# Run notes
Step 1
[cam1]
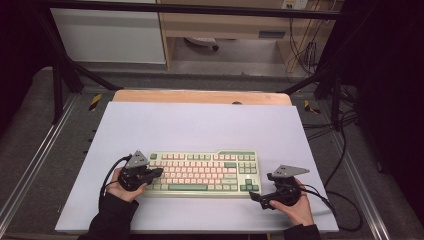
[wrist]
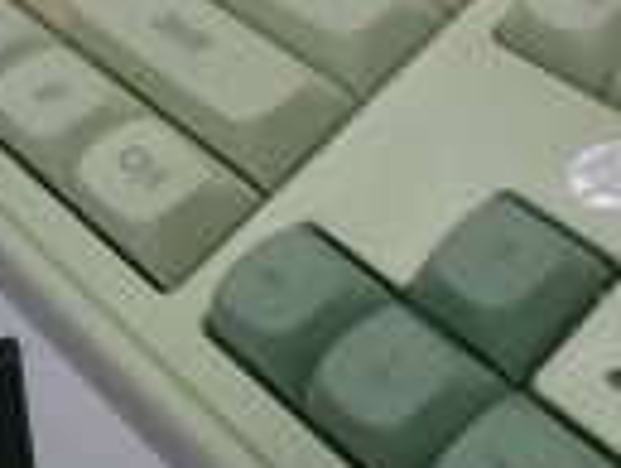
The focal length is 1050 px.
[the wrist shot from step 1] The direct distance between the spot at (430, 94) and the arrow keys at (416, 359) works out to 0.04 m.
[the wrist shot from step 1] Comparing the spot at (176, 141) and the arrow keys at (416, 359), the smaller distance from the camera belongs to the arrow keys at (416, 359).
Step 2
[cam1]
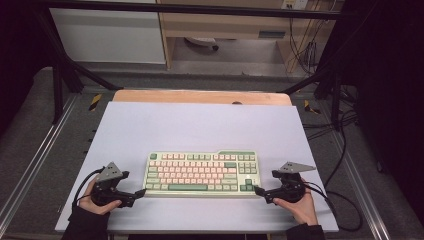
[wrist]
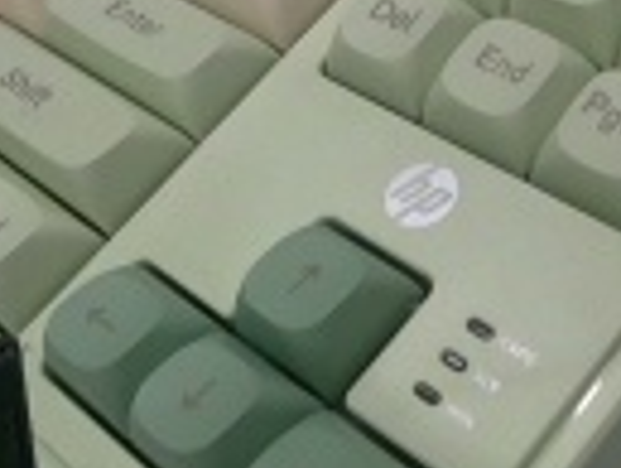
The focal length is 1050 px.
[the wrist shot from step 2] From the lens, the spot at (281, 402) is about 0.12 m away.
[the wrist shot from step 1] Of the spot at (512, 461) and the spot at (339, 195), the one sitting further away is the spot at (339, 195).
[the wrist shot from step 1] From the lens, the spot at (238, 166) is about 0.15 m away.
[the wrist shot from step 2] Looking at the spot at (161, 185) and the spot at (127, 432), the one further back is the spot at (161, 185).
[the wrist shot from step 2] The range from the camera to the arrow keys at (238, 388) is 0.12 m.
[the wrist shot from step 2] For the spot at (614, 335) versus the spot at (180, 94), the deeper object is the spot at (180, 94).
